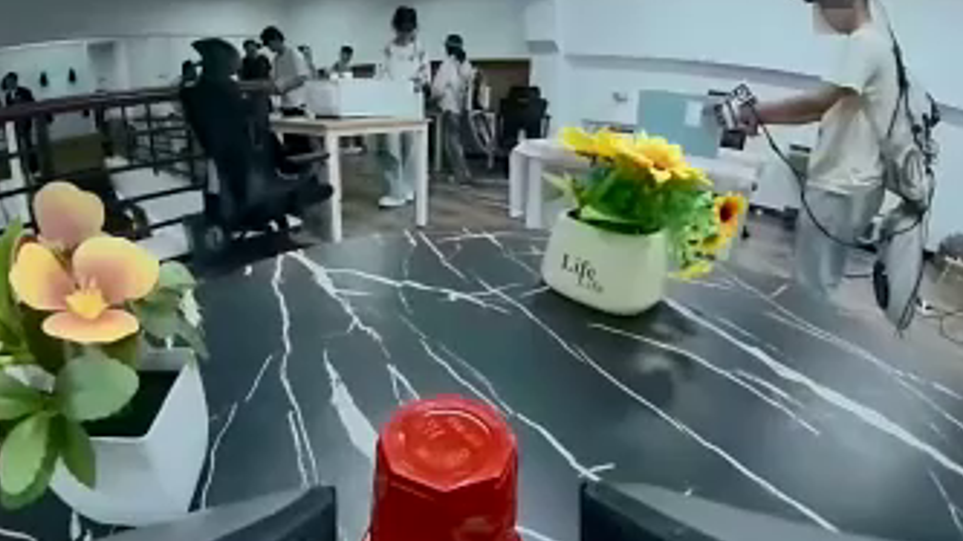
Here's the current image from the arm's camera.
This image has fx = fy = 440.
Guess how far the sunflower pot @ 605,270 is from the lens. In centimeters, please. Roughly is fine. 40 cm
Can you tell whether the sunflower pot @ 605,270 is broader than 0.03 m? Yes
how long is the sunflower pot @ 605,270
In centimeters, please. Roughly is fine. 12 cm
